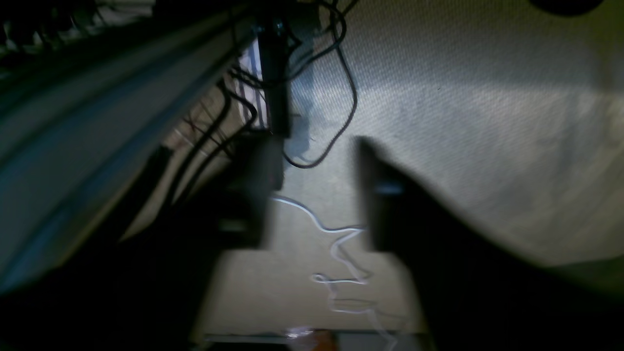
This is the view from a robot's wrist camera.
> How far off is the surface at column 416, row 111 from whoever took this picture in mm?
578 mm
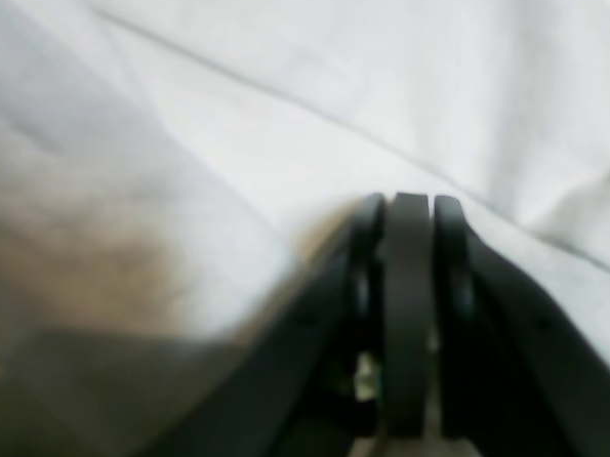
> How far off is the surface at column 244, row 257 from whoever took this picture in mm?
111 mm
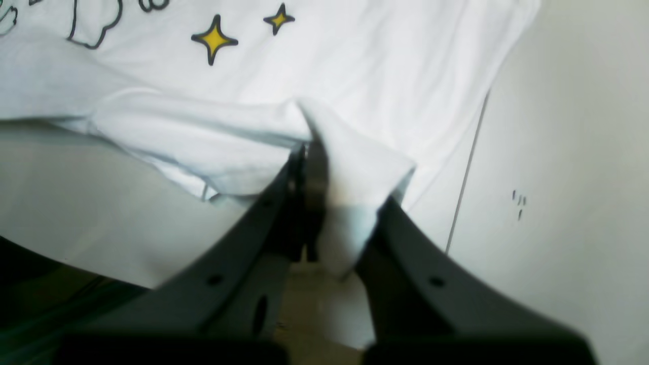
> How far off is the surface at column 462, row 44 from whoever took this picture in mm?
169 mm
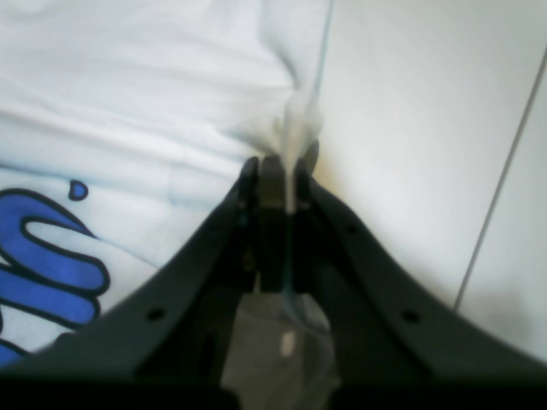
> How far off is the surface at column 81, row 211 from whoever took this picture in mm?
141 mm
